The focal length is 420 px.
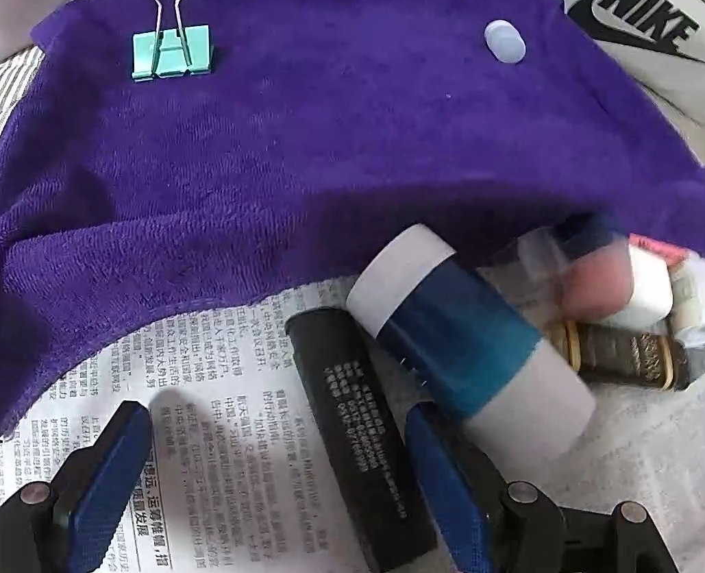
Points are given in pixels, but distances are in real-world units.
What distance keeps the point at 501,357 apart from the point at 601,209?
8.1 cm

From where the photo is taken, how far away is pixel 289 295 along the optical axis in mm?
140

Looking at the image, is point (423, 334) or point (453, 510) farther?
point (423, 334)

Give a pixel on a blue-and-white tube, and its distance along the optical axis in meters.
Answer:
(470, 356), 0.103 meters

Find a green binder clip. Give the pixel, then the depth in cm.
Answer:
[171, 52], 17.8 cm

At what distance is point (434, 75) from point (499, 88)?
40 millimetres

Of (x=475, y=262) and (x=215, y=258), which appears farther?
(x=475, y=262)

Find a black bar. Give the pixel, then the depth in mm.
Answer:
[361,437], 110 mm

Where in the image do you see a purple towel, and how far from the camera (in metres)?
(285, 131), 0.171 metres

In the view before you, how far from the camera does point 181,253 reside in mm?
108

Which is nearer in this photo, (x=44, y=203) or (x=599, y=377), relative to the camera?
(x=44, y=203)

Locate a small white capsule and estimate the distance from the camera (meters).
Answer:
[505,40], 0.218 meters

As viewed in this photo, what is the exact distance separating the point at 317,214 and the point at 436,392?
0.186 feet

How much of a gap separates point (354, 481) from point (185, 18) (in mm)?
257

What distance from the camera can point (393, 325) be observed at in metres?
0.110

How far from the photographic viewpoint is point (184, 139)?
0.534 feet

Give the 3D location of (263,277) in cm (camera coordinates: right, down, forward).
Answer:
(-2.7, -0.3, 12.6)

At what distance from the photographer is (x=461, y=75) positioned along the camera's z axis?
0.212m

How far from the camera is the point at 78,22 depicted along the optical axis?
16.4 cm

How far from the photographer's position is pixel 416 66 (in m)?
0.210

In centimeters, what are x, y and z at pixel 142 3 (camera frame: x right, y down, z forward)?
(-11.7, -17.5, 18.8)

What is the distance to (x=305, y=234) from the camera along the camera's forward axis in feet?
0.380

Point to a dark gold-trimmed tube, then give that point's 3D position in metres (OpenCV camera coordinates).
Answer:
(627, 354), at (0.109, 0.024, 0.137)
